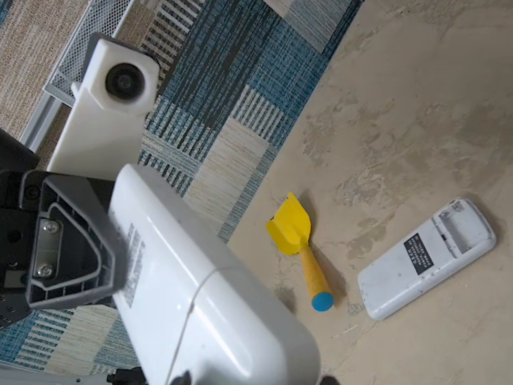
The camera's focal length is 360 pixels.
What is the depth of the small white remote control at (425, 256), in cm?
32.3
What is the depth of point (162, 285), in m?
0.120
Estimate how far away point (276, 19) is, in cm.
71.2
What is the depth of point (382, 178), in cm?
44.1
